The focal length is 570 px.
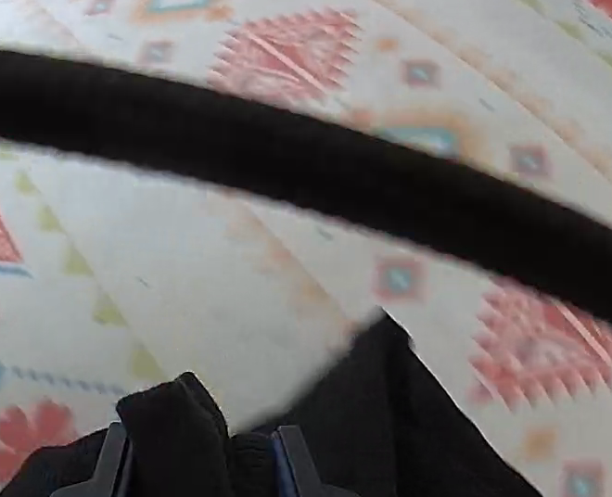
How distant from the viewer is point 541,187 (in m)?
0.278

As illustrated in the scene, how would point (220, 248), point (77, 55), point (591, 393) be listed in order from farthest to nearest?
point (77, 55), point (220, 248), point (591, 393)

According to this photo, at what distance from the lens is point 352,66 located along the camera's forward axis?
32.1 centimetres

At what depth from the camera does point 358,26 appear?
13.23 inches

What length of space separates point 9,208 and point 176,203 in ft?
0.343

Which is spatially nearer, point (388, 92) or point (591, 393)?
point (591, 393)

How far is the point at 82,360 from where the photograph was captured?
25.6cm

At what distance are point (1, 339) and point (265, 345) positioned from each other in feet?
0.459

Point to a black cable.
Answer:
(208, 127)

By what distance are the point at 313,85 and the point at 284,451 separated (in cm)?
24.5

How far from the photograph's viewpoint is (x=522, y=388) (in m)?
0.236

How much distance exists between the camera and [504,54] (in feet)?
1.048

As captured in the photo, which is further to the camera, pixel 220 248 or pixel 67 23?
pixel 67 23

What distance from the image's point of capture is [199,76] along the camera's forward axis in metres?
0.328

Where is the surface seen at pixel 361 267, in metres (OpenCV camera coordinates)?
(0.026, 0.009, 0.267)

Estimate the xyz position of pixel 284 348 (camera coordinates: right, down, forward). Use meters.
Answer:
(-0.009, 0.044, 0.252)

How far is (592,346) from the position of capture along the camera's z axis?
24.1cm

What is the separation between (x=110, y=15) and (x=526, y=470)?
37.8cm
